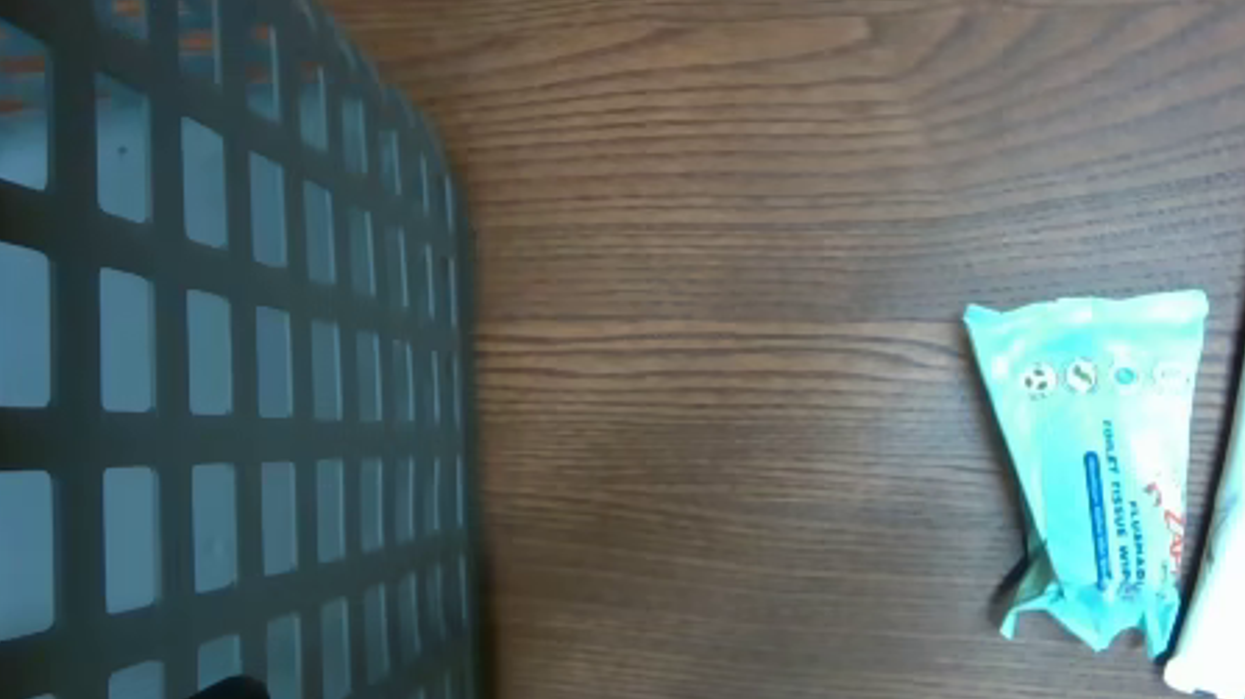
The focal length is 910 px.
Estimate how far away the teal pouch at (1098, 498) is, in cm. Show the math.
Actual size ≈ 12.1 cm
Endpoints: (1085, 298), (1108, 642)
Apparent size = √((1108 - 1085)² + (642 - 298)²) = 345 px
Distance from the camera = focal length · actual size / apparent size = 910 · 12.1 / 345 = 31.9 cm
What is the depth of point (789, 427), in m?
0.359
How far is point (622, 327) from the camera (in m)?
0.370
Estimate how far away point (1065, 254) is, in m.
0.345
